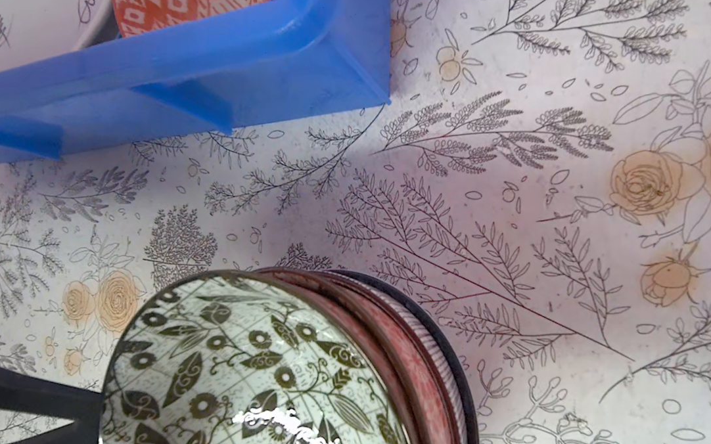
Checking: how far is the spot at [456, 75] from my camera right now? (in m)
0.225 m
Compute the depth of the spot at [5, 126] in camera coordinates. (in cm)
28.4 cm
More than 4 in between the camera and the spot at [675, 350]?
yes
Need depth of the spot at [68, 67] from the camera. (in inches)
7.7 in
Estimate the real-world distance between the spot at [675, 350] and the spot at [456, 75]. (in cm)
15.3 cm
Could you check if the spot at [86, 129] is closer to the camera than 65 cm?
yes
